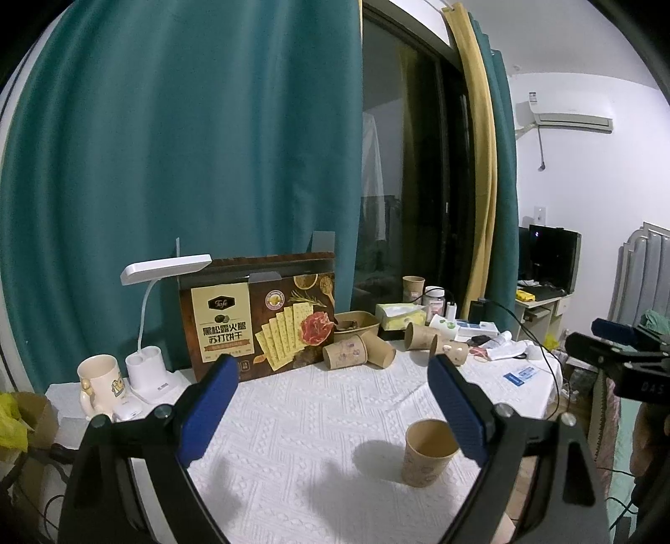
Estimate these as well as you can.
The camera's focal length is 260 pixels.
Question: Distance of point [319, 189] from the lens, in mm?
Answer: 610mm or so.

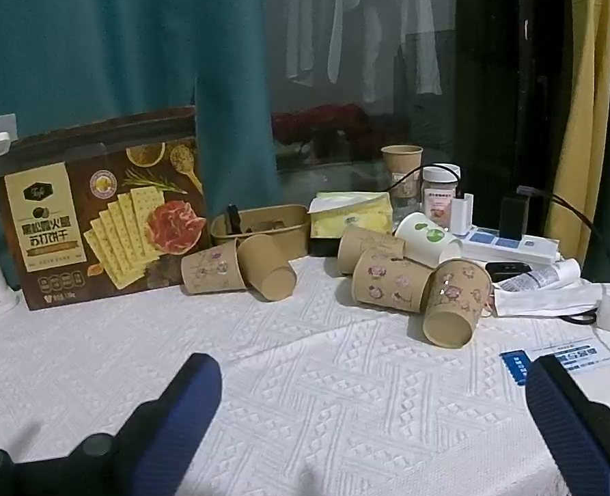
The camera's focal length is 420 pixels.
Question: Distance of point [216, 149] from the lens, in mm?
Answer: 685mm or so.

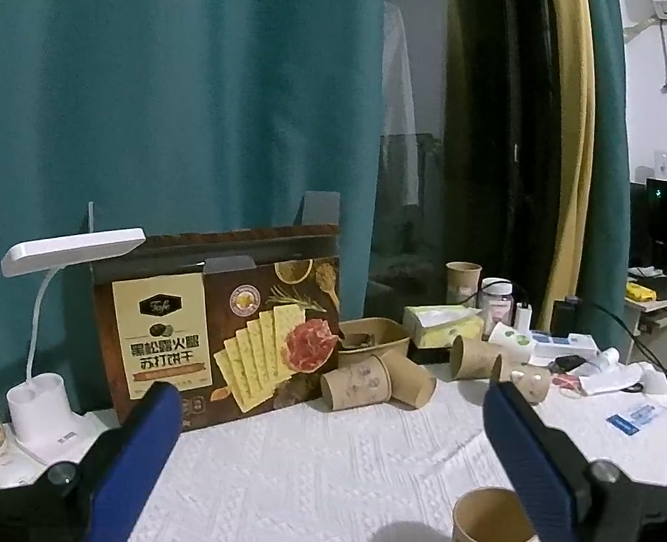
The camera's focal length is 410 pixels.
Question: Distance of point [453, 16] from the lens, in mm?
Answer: 1289mm or so.

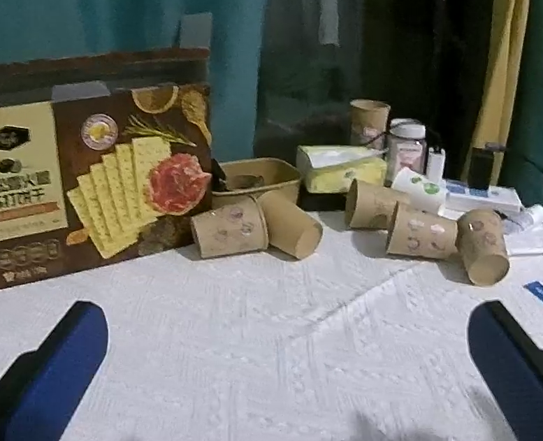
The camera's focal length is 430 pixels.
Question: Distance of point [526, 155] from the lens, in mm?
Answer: 1061mm or so.

